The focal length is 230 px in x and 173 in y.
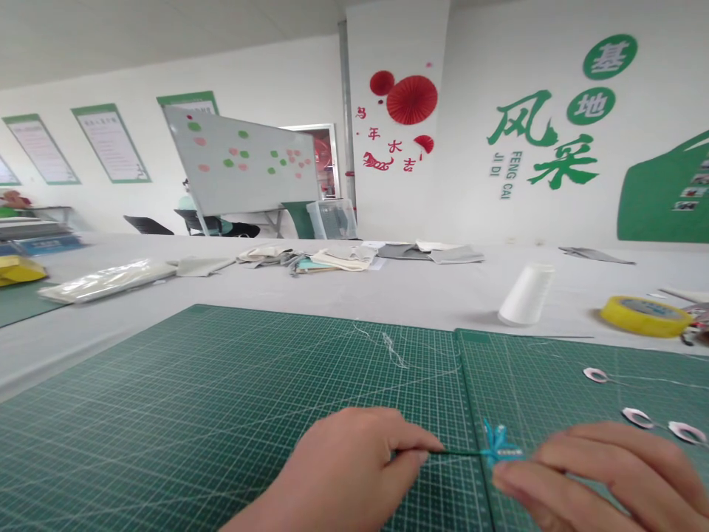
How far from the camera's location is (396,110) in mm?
2099

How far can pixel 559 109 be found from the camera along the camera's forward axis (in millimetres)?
2025

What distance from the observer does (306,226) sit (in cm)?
265.9

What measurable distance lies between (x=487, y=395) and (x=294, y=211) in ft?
8.657

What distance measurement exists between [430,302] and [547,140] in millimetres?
3127

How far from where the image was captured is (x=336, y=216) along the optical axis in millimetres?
2767

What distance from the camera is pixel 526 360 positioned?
353mm

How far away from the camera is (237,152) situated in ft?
7.006

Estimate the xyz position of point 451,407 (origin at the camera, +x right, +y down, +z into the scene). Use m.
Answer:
(0.124, 0.239, 0.284)

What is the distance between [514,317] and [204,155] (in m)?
2.584

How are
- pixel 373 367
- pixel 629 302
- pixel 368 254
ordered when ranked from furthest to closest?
pixel 368 254, pixel 629 302, pixel 373 367

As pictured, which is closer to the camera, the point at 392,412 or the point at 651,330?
the point at 392,412

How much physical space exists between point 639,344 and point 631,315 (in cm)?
7.9

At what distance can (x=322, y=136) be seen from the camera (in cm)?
284.4

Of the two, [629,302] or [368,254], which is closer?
[629,302]

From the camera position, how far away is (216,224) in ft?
10.706

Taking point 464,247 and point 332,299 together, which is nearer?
point 332,299

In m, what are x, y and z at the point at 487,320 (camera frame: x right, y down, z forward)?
(0.288, 0.153, 0.472)

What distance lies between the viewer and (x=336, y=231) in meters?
2.888

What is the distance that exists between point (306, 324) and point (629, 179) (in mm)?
3794

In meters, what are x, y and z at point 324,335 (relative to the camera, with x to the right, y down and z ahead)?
(-0.055, 0.176, 0.448)

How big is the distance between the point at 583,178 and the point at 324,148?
308.1cm

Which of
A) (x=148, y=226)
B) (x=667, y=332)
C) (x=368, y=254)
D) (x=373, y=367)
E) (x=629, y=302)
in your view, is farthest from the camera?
(x=148, y=226)
